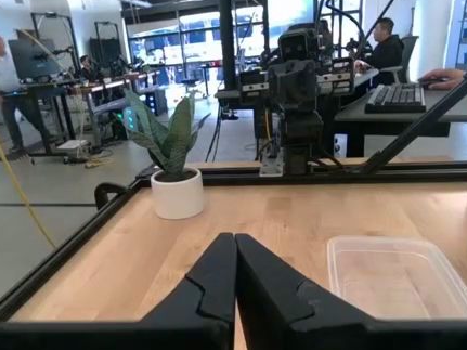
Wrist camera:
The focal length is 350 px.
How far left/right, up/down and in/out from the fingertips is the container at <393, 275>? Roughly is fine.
Right by 0.22 m / down by 0.19 m / forward by 0.27 m

